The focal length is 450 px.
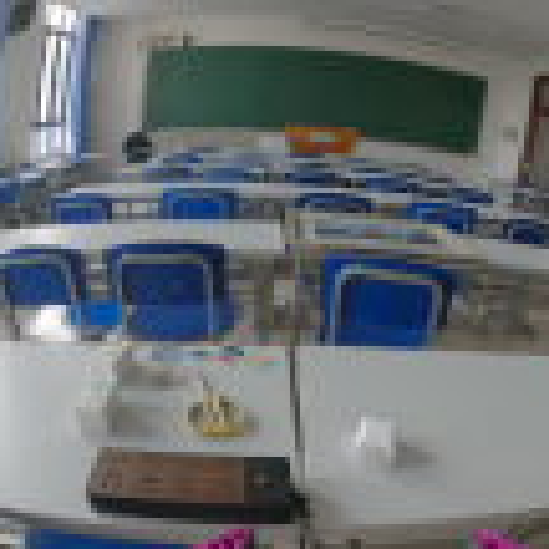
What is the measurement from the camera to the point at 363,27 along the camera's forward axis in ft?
21.20

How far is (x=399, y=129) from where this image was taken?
7.03 metres

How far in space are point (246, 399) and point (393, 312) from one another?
728 millimetres

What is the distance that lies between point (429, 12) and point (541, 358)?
606.9 cm

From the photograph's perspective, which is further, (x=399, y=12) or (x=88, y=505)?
(x=399, y=12)

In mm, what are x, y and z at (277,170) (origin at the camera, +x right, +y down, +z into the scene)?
(-4, -768, 3215)

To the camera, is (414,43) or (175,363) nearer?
(175,363)

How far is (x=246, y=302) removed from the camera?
254.7 cm

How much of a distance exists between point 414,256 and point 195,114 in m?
6.28

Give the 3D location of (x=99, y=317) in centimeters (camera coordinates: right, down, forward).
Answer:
(-66.1, 13.0, 157.0)

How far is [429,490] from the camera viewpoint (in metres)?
0.44

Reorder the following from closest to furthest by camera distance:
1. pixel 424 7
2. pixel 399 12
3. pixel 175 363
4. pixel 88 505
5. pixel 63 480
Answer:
pixel 88 505 < pixel 63 480 < pixel 175 363 < pixel 424 7 < pixel 399 12

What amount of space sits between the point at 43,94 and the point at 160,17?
230.6 centimetres

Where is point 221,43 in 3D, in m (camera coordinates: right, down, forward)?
(-1.037, -3.786, 6.475)

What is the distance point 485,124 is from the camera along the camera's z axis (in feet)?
22.98

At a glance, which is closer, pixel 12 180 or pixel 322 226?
pixel 322 226

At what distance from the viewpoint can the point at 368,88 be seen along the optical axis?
22.295 feet

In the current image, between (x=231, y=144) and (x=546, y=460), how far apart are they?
7007 millimetres

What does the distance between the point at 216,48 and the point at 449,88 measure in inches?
154.08

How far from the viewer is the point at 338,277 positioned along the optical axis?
3.964ft

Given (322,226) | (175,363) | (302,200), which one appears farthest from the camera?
(302,200)

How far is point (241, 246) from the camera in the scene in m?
1.33

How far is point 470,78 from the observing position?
6730 mm
